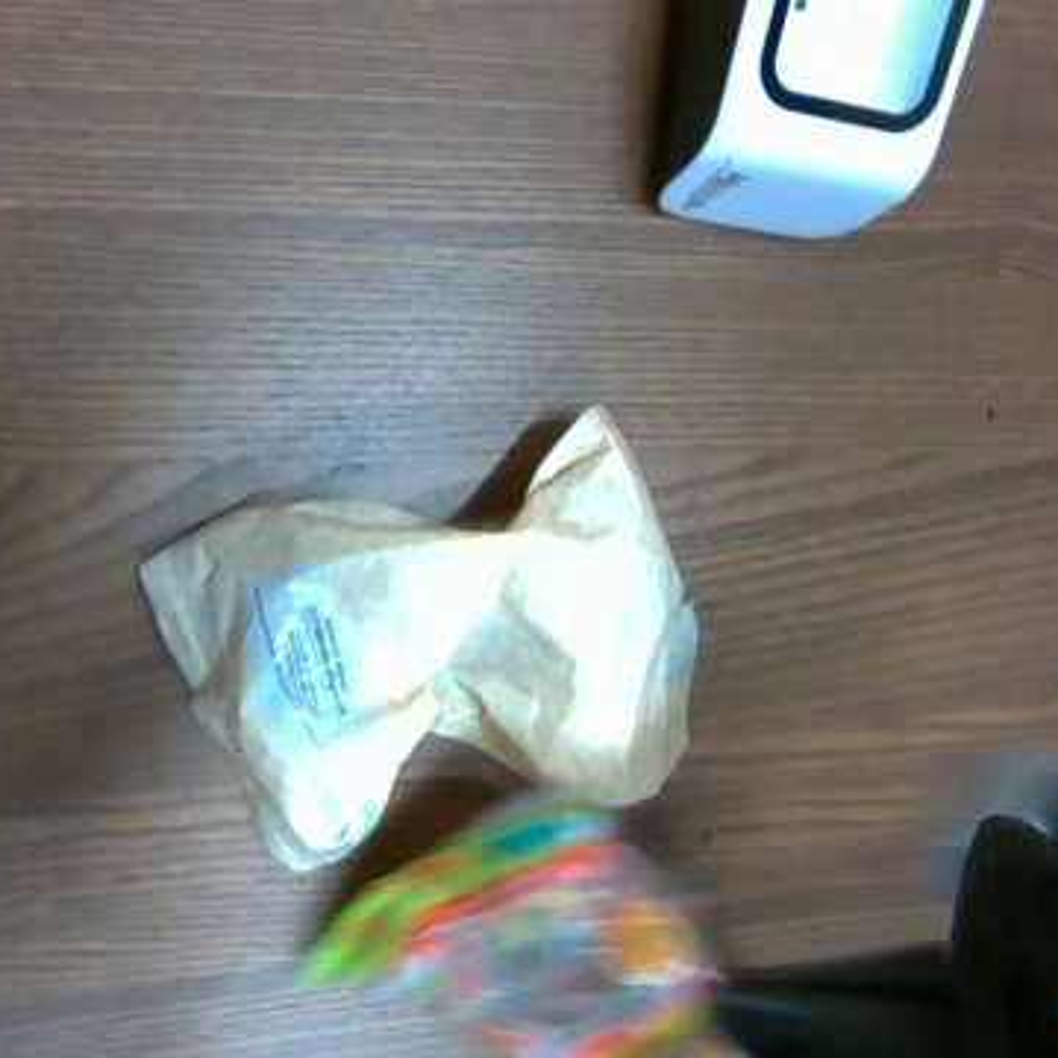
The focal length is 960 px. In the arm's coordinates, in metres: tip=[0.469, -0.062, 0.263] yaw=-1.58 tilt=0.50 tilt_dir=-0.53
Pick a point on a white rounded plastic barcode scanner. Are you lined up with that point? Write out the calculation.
White rounded plastic barcode scanner: pixel (818, 77)
Going straight down, the gripper lands at: (258, 614)
Offset right in the image ≈ 0.187 m
Offset up in the image ≈ 0.185 m
Image right, in the arm's axes = (cos(yaw), sin(yaw)) = (cos(-1.58), sin(-1.58)) = (-0.009, -1.000)
Image up, in the arm's axes = (-sin(yaw), cos(yaw)) = (1.000, -0.009)
Move = offset right × image right + offset up × image up = 0.187 × (-0.009, -1.000) + 0.185 × (1.000, -0.009) = (0.183, -0.189) m
Goal = tip + move = (0.469, -0.062) + (0.183, -0.189) = (0.652, -0.251) m
Distance to move = √(0.183² + (-0.189)²) = 0.263 m
Lined up (within 0.02 m)? 0.263 ≥ 0.02, so no
